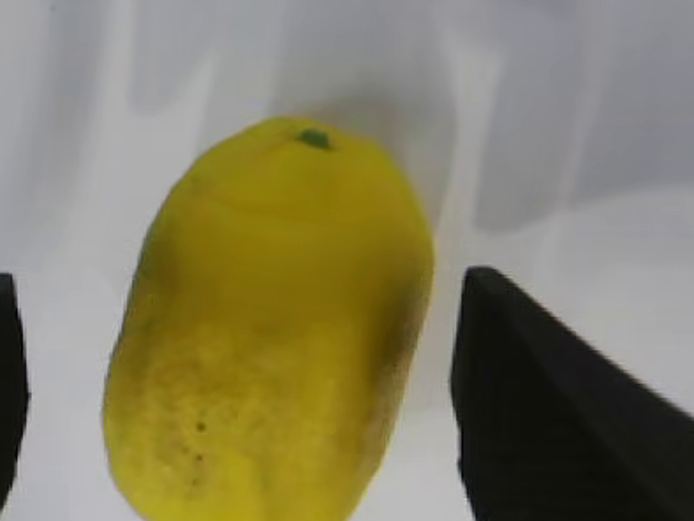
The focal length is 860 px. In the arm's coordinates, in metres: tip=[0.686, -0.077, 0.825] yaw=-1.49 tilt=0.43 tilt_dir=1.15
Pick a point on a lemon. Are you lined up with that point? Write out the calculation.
Lemon: pixel (270, 337)
Spot straight below the gripper: (233, 330)
Error right in the image ≈ 0.007 m
Error up in the image ≈ 0.002 m
Image right, in the arm's axes = (cos(yaw), sin(yaw)) = (cos(-1.49), sin(-1.49)) = (0.081, -0.997)
Image up, in the arm's axes = (-sin(yaw), cos(yaw)) = (0.997, 0.081)
Move = error right × image right + error up × image up = 0.007 × (0.081, -0.997) + 0.002 × (0.997, 0.081) = (0.003, -0.007) m
Target = tip + move = (0.686, -0.077) + (0.003, -0.007) = (0.689, -0.084) m
Length of the move = √(0.003² + (-0.007)²) = 0.008 m
Lined up (within 0.02 m)? 0.008 < 0.02, so yes
